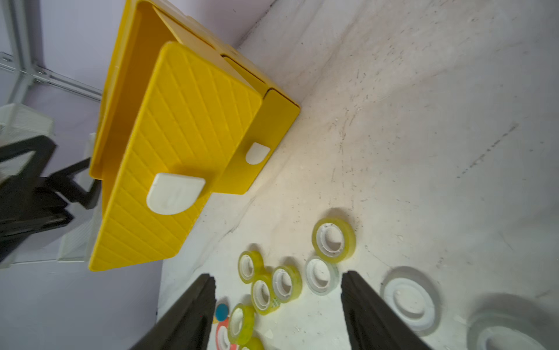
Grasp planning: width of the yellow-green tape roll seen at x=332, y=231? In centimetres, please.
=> Roughly 5.1 cm
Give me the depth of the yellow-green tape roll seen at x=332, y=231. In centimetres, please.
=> Roughly 24.9 cm
